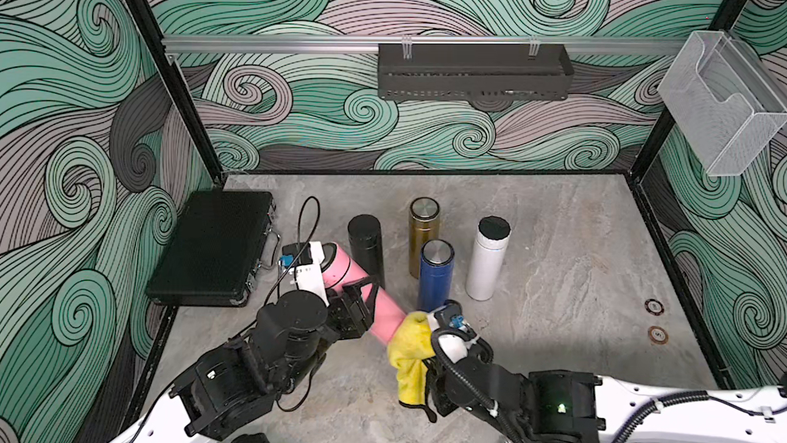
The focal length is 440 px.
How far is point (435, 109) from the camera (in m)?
1.131
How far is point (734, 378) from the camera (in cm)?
91.6
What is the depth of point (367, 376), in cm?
87.5
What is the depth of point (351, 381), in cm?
87.1
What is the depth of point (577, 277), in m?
1.025
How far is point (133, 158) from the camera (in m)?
0.915
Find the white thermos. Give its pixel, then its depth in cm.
(493, 234), 83.0 cm
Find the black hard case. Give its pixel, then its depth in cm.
(211, 226), 105.3 cm
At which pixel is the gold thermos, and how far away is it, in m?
(424, 214), 0.866 m
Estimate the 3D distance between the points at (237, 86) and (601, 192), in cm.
97.7
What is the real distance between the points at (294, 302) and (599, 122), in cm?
99.1
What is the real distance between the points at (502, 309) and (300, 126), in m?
0.690
